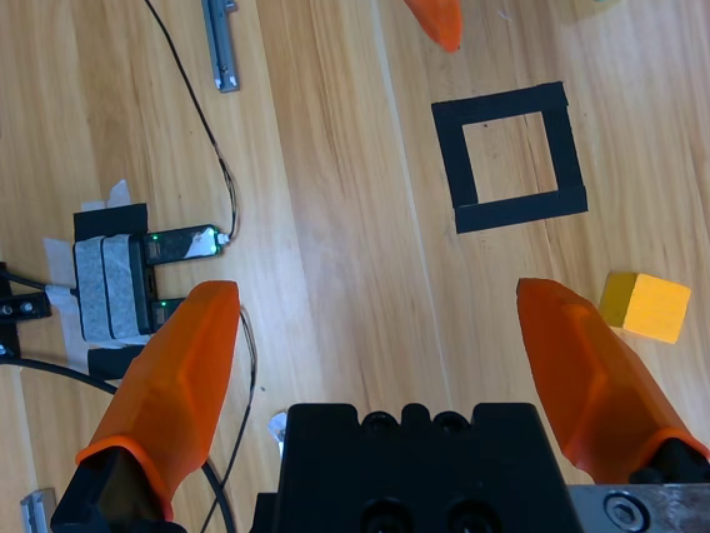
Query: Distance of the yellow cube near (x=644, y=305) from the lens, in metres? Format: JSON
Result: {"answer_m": 0.331}
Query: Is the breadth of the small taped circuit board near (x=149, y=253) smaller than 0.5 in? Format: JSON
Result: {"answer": false}
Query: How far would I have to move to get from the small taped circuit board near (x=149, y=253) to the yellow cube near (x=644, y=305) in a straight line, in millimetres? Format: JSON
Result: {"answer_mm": 352}
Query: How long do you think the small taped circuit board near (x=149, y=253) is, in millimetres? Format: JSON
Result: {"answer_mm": 63}
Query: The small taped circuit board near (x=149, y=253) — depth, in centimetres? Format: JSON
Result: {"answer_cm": 36.0}
